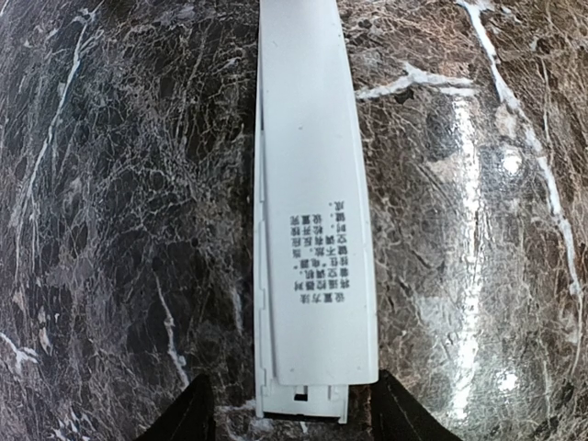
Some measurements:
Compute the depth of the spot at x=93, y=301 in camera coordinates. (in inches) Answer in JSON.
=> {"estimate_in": 5.2}
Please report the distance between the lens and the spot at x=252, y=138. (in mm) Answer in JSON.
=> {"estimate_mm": 122}
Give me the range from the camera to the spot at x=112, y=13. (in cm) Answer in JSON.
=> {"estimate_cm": 15.3}
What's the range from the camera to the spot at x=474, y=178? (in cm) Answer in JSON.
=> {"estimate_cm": 10.3}
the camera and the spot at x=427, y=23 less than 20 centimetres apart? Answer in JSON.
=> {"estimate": true}
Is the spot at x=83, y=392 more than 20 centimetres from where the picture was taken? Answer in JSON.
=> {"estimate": false}
